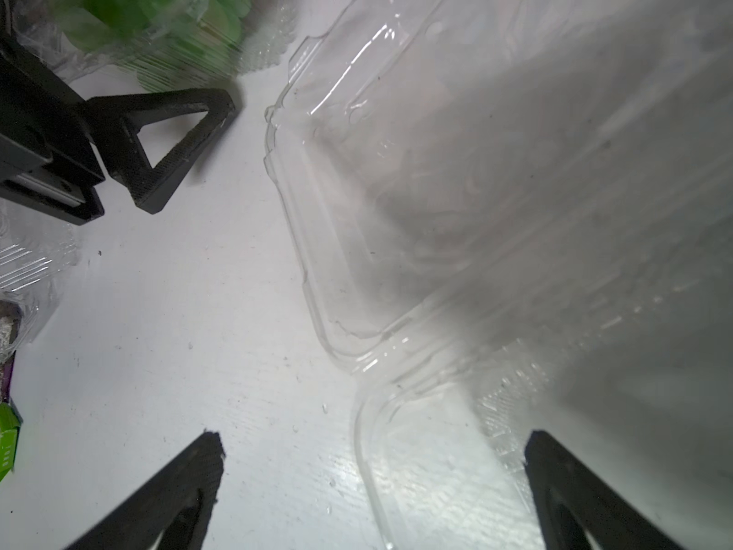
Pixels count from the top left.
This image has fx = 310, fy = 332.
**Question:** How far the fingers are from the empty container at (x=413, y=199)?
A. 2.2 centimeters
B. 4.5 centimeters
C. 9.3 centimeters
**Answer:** C

